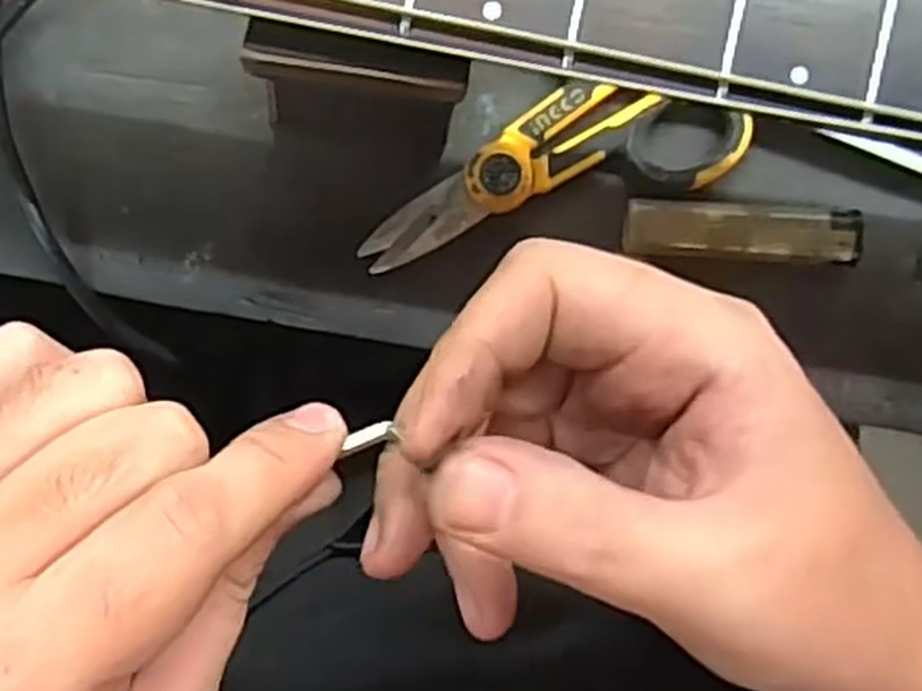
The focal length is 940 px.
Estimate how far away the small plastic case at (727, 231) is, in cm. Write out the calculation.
Edge pixels: (623, 230), (862, 239)
Physical size ≈ 8.4 cm
Size in pixels = sqrt((862 - 623)^2 + (239 - 230)^2) = 239 px
Distance from the camera = focal length * physical size / size in pixels = 940 * 8.4 / 239 = 33.0 cm
